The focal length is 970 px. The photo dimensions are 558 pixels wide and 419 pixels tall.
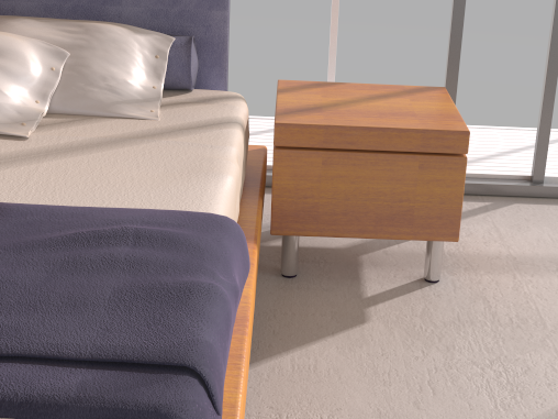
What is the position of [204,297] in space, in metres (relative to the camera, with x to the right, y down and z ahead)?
(-0.14, 0.17, 1.88)

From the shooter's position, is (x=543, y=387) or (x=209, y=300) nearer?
(x=209, y=300)

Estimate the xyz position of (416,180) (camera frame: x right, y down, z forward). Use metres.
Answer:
(0.45, -0.09, 3.14)

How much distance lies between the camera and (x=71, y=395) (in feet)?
5.15

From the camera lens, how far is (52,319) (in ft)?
5.84

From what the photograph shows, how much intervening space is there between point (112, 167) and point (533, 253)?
1.72 metres

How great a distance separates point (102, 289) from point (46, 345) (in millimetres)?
211

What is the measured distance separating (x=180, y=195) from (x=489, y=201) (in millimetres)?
1981

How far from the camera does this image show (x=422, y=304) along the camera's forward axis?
319cm

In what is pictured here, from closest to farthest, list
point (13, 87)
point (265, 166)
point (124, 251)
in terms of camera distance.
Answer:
point (124, 251)
point (13, 87)
point (265, 166)

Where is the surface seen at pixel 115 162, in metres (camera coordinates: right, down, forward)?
(-0.44, -0.13, 2.67)

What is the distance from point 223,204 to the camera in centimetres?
247

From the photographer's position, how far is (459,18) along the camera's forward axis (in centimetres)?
386

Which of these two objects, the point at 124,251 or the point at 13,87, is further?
the point at 13,87

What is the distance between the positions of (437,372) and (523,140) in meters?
2.16

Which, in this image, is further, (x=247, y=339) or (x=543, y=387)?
(x=543, y=387)

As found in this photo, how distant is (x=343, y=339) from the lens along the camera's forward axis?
296 cm

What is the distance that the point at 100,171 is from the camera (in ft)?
8.53

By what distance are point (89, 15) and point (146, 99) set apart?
0.50 metres

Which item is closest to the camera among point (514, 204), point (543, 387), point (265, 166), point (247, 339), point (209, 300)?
point (209, 300)

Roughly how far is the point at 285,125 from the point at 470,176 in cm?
138

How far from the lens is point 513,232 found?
378 cm

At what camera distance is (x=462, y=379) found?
276 cm
